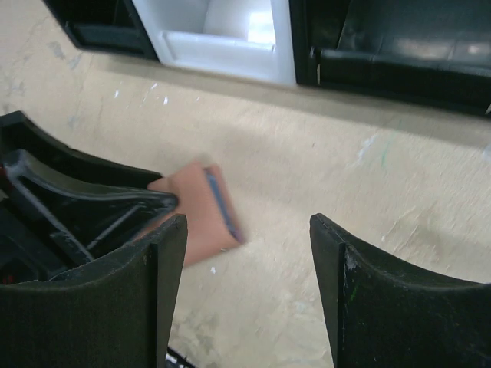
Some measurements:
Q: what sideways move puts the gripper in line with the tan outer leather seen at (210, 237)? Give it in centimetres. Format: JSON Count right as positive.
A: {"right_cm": -3.2}
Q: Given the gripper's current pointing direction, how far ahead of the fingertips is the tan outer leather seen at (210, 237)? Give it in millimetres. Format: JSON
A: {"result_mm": 43}
